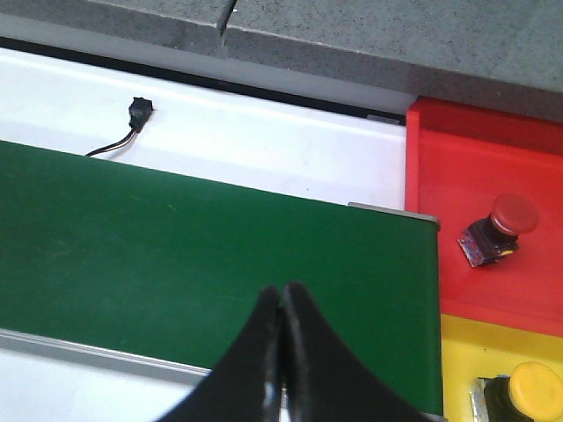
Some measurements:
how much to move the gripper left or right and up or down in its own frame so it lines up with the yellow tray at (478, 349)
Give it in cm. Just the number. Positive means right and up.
(16.8, -18.2)
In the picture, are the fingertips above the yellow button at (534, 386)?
yes
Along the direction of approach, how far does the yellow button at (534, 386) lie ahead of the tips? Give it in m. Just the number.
0.133
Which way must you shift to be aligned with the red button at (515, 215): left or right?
right
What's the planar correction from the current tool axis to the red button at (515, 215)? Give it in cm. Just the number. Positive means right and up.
(19.3, -6.9)
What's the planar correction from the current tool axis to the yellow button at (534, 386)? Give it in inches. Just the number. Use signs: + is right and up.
(6.6, -5.8)
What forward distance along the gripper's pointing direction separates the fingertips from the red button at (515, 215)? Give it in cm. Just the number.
24.2
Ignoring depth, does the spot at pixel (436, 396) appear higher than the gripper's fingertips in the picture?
no
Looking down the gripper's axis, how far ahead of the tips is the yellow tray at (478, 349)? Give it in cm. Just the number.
21.2
